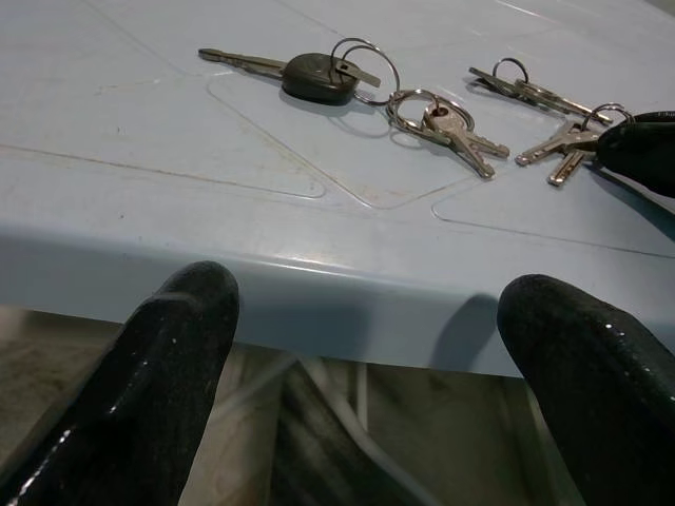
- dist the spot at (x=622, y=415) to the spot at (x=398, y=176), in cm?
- I'd say 11 cm.
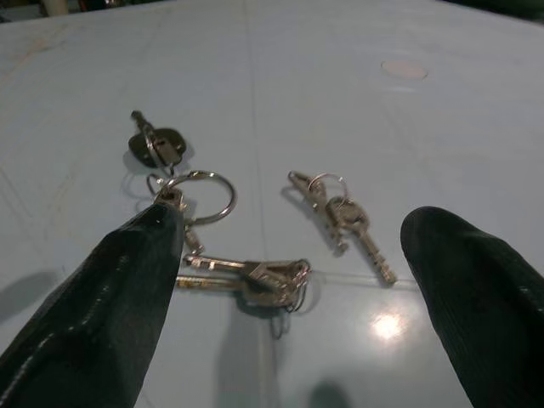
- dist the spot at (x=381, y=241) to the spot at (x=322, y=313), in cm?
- I'd say 5 cm.
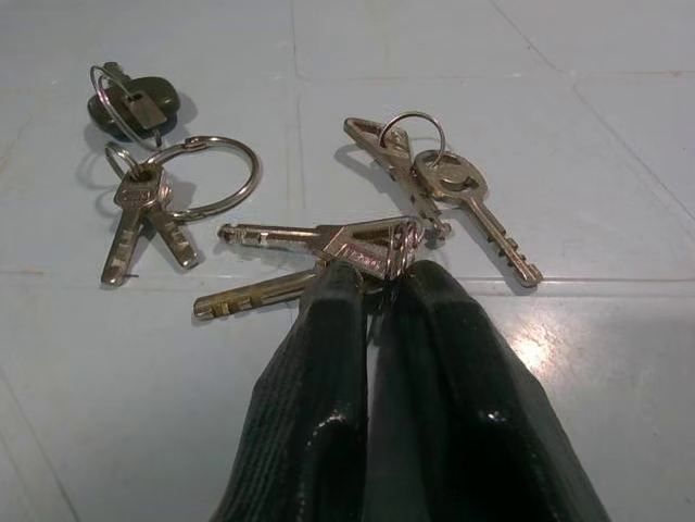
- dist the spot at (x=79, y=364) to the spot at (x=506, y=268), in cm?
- I'd say 10 cm.
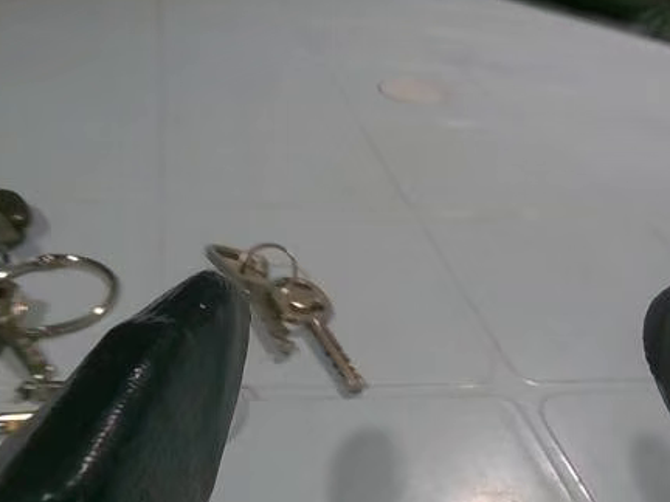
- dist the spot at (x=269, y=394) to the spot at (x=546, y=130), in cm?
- I'd say 28 cm.
